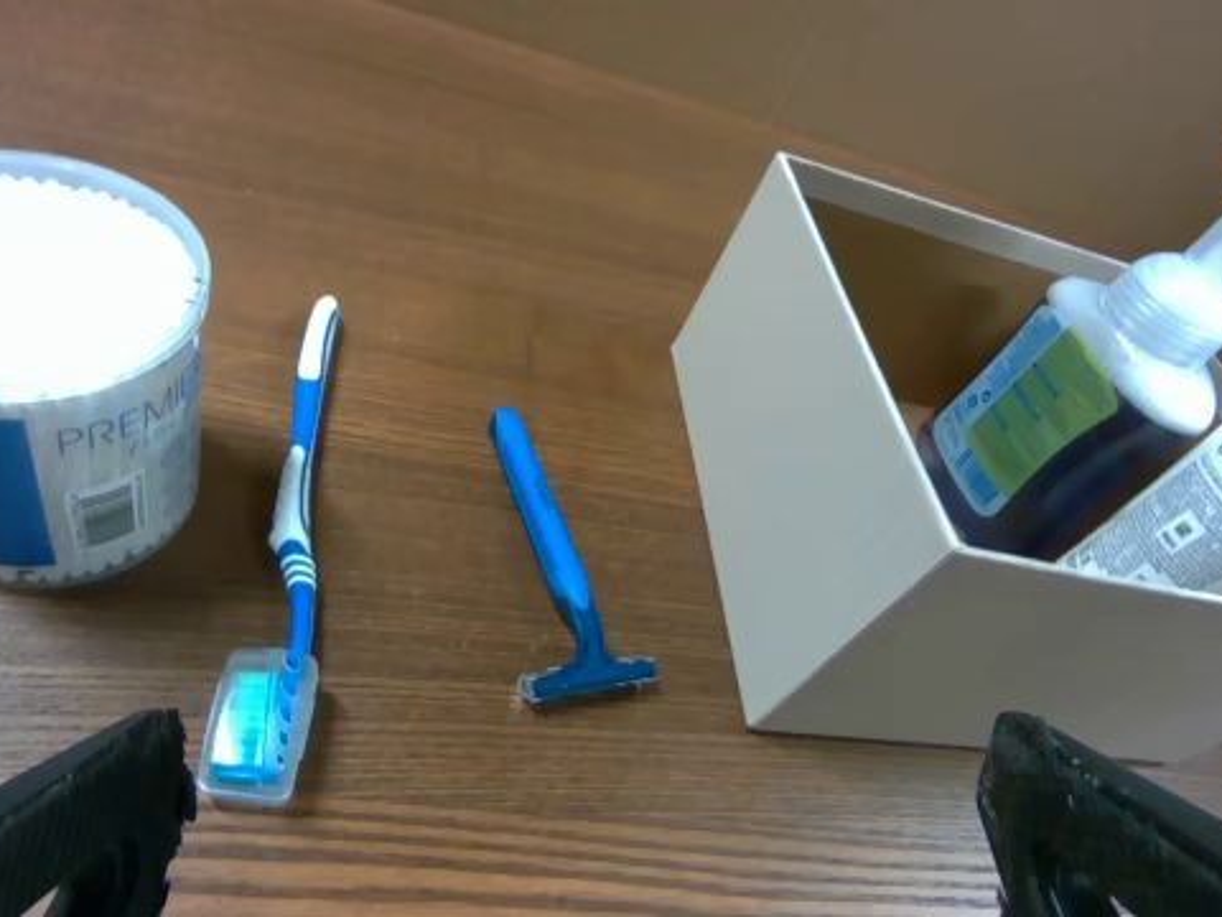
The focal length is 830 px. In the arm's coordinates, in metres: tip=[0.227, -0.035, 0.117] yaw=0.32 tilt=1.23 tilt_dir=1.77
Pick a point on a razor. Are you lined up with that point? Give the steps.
Razor: at (548, 551)
Where the gripper would land, going straight down: below the image
Error right in the image: about 0.028 m
Error up in the image: about 0.121 m
Image right, in the arm's axes = (cos(yaw), sin(yaw)) = (cos(0.32), sin(0.32)) = (0.949, 0.315)
Image up, in the arm's axes = (-sin(yaw), cos(yaw)) = (-0.315, 0.949)
Move = error right * image right + error up * image up = 0.028 * (0.949, 0.315) + 0.121 * (-0.315, 0.949) = (-0.012, 0.124) m
Target = tip + move = (0.227, -0.035) + (-0.012, 0.124) = (0.215, 0.089) m
Distance to move = sqrt((-0.012)^2 + 0.124^2) = 0.125 m
Lined up (within 0.02 m)? 0.125 >= 0.02, so no
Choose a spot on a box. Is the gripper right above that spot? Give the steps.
Box: at (818, 510)
Where the gripper would land, going straight down: below the image
Error right in the image: about 0.096 m
Error up in the image: about 0.117 m
Image right, in the arm's axes = (cos(yaw), sin(yaw)) = (cos(0.32), sin(0.32)) = (0.949, 0.315)
Image up, in the arm's axes = (-sin(yaw), cos(yaw)) = (-0.315, 0.949)
Move = error right * image right + error up * image up = 0.096 * (0.949, 0.315) + 0.117 * (-0.315, 0.949) = (0.054, 0.141) m
Target = tip + move = (0.227, -0.035) + (0.054, 0.141) = (0.281, 0.106) m
Distance to move = sqrt(0.054^2 + 0.141^2) = 0.151 m
Lined up (within 0.02 m)? 0.151 >= 0.02, so no
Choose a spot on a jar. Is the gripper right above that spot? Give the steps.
Jar: at (3, 357)
Where the gripper would land, going straight down: below the image
Error right in the image: about -0.111 m
Error up in the image: about 0.092 m
Image right, in the arm's axes = (cos(yaw), sin(yaw)) = (cos(0.32), sin(0.32)) = (0.949, 0.315)
Image up, in the arm's axes = (-sin(yaw), cos(yaw)) = (-0.315, 0.949)
Move = error right * image right + error up * image up = -0.111 * (0.949, 0.315) + 0.092 * (-0.315, 0.949) = (-0.134, 0.052) m
Target = tip + move = (0.227, -0.035) + (-0.134, 0.052) = (0.093, 0.017) m
Distance to move = sqrt((-0.134)^2 + 0.052^2) = 0.144 m
Lined up (within 0.02 m)? 0.144 >= 0.02, so no
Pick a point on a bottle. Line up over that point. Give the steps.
Bottle: at (1073, 383)
Where the gripper would land, going straight down: below the image
Error right in the image: about 0.209 m
Error up in the image: about 0.195 m
Image right, in the arm's axes = (cos(yaw), sin(yaw)) = (cos(0.32), sin(0.32)) = (0.949, 0.315)
Image up, in the arm's axes = (-sin(yaw), cos(yaw)) = (-0.315, 0.949)
Move = error right * image right + error up * image up = 0.209 * (0.949, 0.315) + 0.195 * (-0.315, 0.949) = (0.137, 0.251) m
Target = tip + move = (0.227, -0.035) + (0.137, 0.251) = (0.364, 0.216) m
Distance to move = sqrt(0.137^2 + 0.251^2) = 0.286 m
Lined up already (within 0.02 m)? 0.286 >= 0.02, so no
